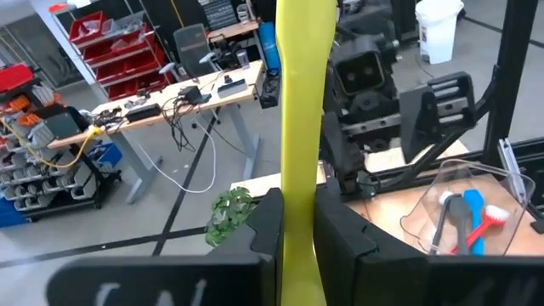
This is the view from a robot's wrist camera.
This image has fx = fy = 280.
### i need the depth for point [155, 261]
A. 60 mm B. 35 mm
B

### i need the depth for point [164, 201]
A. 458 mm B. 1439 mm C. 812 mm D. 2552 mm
D

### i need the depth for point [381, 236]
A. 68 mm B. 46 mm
A

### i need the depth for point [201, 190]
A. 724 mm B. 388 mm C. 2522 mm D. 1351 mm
C

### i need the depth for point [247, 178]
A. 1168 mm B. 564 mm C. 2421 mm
C

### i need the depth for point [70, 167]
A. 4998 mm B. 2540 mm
B

